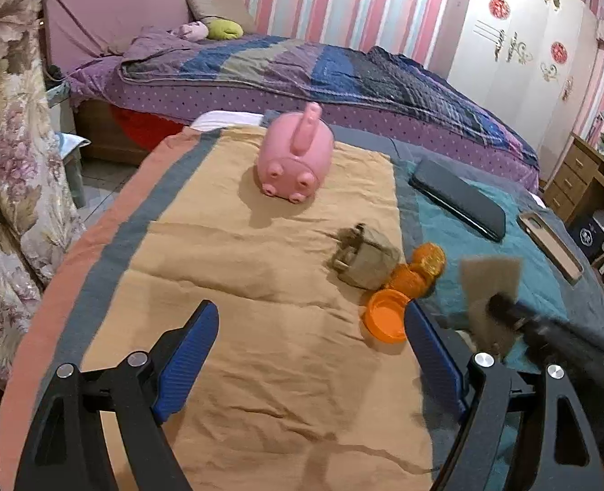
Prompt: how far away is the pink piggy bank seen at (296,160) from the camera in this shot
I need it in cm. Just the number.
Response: 24.3

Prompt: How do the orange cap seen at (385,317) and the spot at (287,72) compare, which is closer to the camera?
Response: orange cap seen at (385,317)

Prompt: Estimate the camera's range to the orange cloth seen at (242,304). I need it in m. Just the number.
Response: 0.186

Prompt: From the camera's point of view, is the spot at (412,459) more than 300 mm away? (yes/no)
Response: no

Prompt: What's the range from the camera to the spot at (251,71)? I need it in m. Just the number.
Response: 0.777

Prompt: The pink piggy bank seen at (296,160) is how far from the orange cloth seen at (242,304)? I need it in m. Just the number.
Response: 0.135

